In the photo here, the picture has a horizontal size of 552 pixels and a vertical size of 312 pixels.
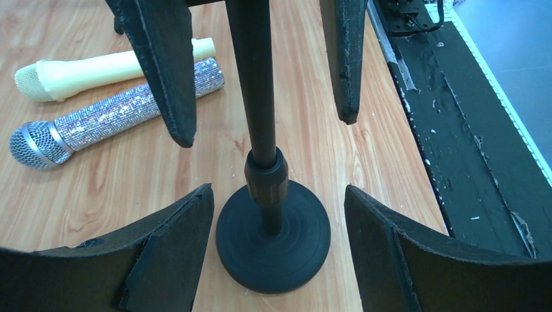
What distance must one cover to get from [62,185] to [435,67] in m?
0.475

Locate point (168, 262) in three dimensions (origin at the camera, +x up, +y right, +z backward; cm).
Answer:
(-3.2, -3.5, -8.7)

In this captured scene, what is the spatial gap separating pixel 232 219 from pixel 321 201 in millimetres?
92

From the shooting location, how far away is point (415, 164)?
0.310 meters

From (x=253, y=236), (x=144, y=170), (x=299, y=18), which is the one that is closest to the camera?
(x=253, y=236)

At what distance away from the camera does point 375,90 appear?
0.362 m

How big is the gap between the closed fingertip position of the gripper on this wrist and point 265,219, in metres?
0.084

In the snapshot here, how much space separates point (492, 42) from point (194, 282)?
491 millimetres

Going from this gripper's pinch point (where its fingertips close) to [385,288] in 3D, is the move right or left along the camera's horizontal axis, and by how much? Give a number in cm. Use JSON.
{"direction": "right", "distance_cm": 3.6}

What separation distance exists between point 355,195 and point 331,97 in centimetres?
24.8

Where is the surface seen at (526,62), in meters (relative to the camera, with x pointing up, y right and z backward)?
(0.131, 0.333, -0.377)

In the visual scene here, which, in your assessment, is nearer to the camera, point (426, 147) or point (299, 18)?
point (426, 147)

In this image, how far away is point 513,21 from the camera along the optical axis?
42.0 cm

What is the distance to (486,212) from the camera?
27.9cm

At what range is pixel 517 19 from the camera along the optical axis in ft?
1.381

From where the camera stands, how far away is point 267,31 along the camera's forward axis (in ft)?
0.272

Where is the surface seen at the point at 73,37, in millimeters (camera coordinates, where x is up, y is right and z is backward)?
(183, -313, -419)

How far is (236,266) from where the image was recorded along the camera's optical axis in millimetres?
249

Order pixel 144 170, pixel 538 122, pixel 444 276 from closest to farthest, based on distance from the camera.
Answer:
1. pixel 444 276
2. pixel 144 170
3. pixel 538 122

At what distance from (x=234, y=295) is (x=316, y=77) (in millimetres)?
275

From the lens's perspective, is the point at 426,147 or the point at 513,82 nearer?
the point at 426,147

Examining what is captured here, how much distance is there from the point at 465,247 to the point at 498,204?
0.268 m

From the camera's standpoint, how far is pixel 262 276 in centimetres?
24.5

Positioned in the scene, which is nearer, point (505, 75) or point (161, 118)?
point (161, 118)

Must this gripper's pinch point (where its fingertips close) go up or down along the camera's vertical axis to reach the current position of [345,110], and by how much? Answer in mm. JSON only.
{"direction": "up", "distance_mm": 35}

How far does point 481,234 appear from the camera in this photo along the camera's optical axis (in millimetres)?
268

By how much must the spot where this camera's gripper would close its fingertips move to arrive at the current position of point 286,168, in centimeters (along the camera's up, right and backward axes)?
(1.2, 0.4, -0.3)
